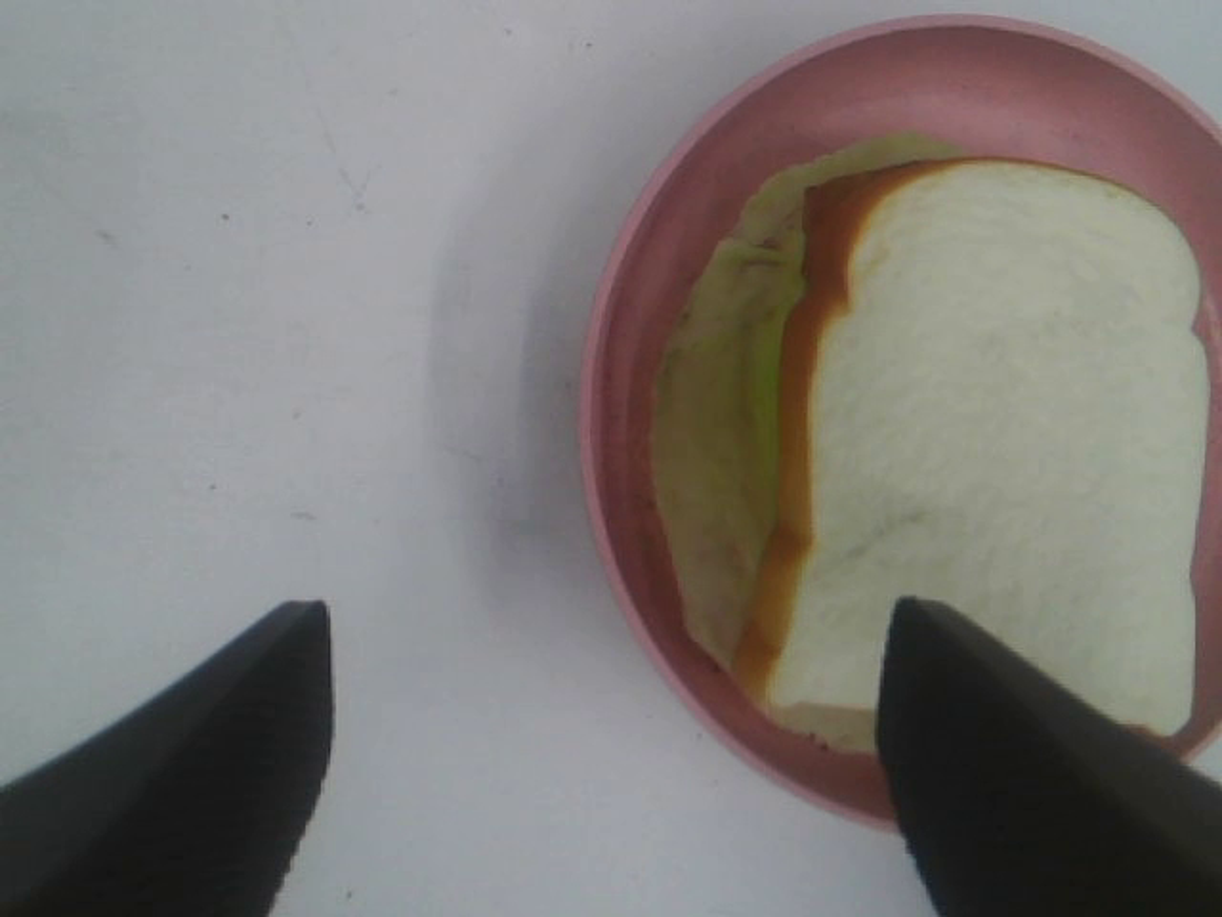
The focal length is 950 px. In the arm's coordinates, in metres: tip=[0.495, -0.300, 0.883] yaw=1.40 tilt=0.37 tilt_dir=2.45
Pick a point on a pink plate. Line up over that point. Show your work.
Pink plate: at (1003, 86)
Where the gripper would land: (501, 513)
Gap right in the picture ~ 0.134 m
Gap up in the picture ~ 0.117 m
Picture right, in the arm's axes = (cos(yaw), sin(yaw)) = (cos(1.40), sin(1.40)) = (0.170, 0.985)
Picture up, in the arm's axes = (-sin(yaw), cos(yaw)) = (-0.985, 0.170)
Move = gap right * picture right + gap up * picture up = 0.134 * (0.170, 0.985) + 0.117 * (-0.985, 0.170) = (-0.092, 0.152) m
Goal = tip + move = (0.495, -0.300) + (-0.092, 0.152) = (0.403, -0.148) m
Length of the move = sqrt((-0.092)**2 + 0.152**2) = 0.178 m
Lined up before moving (within 0.02 m)? 0.178 >= 0.02, so no
